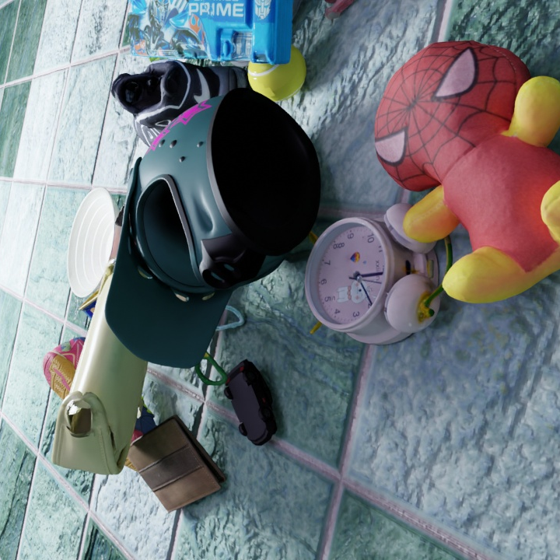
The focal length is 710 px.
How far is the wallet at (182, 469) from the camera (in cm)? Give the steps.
Edges: (148, 432), (201, 499)
True size ≈ 10.2 cm
Size in pixels = √((201 - 148)² + (499 - 432)²) = 85 px
Depth = focal length · true size / size in pixels = 710 · 10.2 / 85 = 85.2 cm
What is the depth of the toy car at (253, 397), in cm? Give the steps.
Edges: (236, 365), (267, 442)
True size ≈ 9.0 cm
Size in pixels = √((267 - 236)² + (442 - 365)²) = 83 px
Depth = focal length · true size / size in pixels = 710 · 9.0 / 83 = 77.0 cm
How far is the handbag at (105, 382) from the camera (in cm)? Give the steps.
Edges: (112, 265), (59, 466)
True size ≈ 24.2 cm
Size in pixels = √((112 - 59)² + (466 - 265)²) = 208 px
Depth = focal length · true size / size in pixels = 710 · 24.2 / 208 = 82.6 cm
